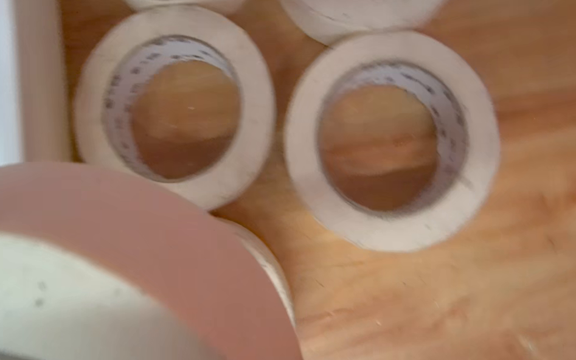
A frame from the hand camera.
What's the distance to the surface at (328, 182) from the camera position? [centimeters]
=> ~23 centimeters.
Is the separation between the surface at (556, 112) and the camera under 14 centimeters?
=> Nope.
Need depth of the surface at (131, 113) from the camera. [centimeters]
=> ~27 centimeters.
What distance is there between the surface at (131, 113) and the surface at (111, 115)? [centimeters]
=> ~3 centimeters.
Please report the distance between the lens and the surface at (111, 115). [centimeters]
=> ~24 centimeters.
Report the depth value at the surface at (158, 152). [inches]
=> ~10 inches.
